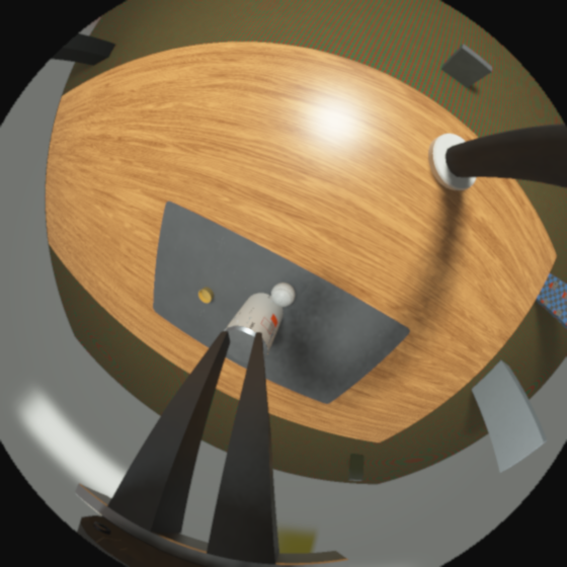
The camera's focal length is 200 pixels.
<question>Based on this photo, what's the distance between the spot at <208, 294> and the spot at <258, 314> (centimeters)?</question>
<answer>15.0 cm</answer>
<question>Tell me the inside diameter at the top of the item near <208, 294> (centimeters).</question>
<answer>2.9 cm</answer>
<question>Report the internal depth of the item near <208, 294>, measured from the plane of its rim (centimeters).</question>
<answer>1.0 cm</answer>
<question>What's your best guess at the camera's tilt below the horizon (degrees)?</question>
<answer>62 degrees</answer>
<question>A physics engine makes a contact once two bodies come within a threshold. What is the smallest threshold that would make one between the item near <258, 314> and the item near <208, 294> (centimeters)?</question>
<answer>7.2 cm</answer>
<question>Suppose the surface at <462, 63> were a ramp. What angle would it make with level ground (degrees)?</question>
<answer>90 degrees</answer>
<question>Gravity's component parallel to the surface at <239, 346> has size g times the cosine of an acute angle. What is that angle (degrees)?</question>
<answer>90 degrees</answer>
